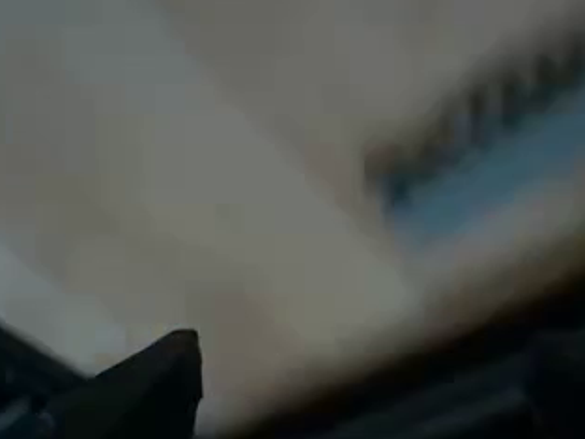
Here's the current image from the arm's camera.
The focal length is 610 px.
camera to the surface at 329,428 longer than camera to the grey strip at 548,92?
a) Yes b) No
a
